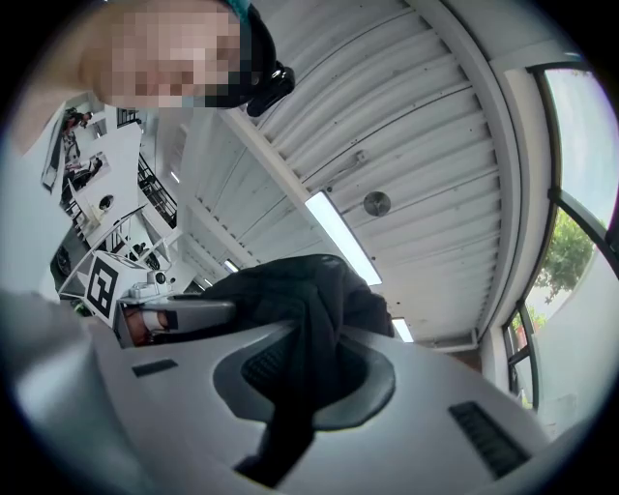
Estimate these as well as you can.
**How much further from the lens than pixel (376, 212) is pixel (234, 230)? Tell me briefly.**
Close to 162cm.

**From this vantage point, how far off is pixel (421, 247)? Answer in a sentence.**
It's about 150cm away.

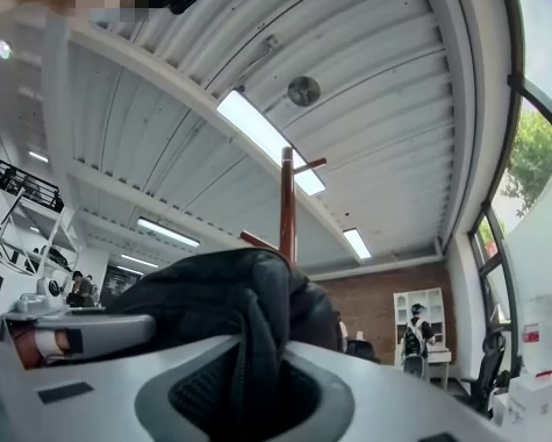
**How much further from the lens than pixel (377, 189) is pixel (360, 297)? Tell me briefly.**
Close to 149cm.

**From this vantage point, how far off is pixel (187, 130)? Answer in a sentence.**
It's about 166cm away.

